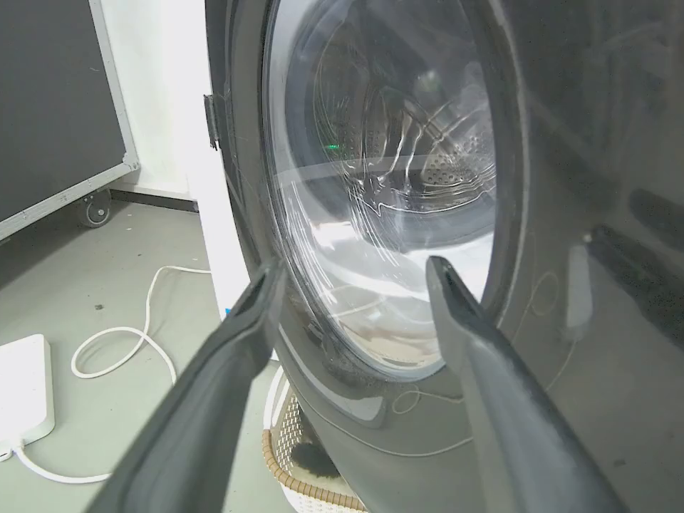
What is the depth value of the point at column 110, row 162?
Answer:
about 1.115 metres
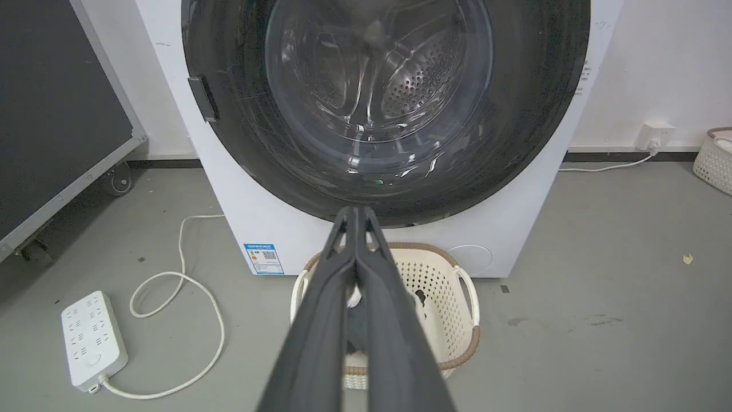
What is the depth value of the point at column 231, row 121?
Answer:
about 0.402 metres
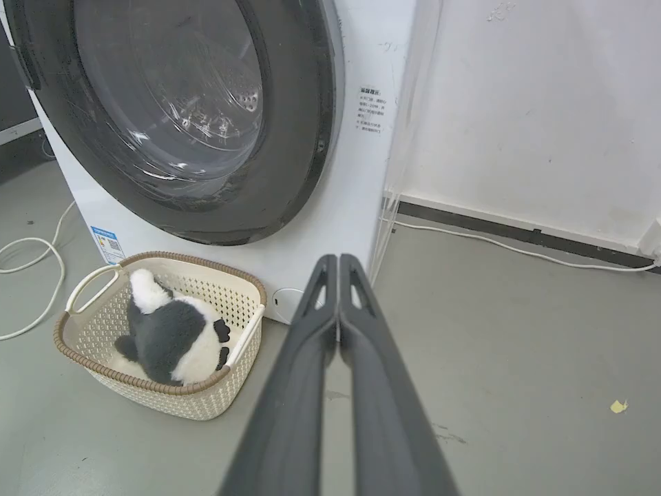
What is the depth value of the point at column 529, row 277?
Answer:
about 0.878 metres
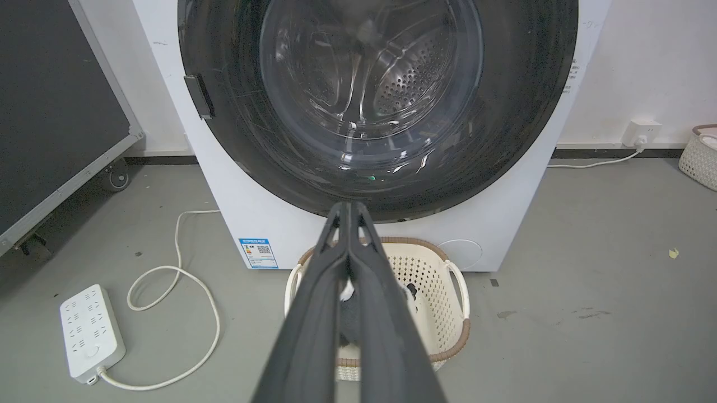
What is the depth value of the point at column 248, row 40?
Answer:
about 0.360 metres
